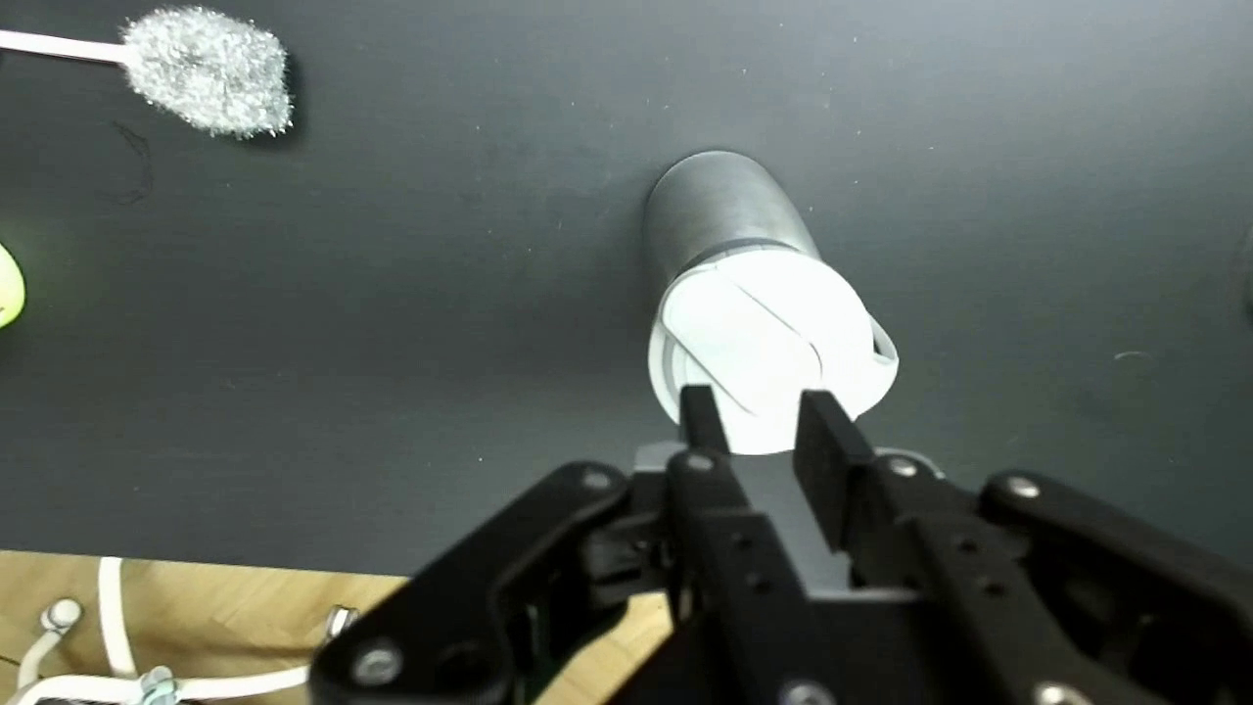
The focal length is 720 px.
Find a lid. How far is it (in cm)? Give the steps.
Location: (767, 334)
Opposite edges: (659, 398), (862, 301)
Span in the image = sqrt((862 - 659)^2 + (398 - 301)^2) = 225 px
Physical span: about 8.6 cm
Distance = focal length * physical span / span in the image = 720 * 8.6 / 225 = 27.5 cm
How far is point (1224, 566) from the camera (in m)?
0.102
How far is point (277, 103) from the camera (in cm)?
44.1
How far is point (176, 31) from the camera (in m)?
0.423
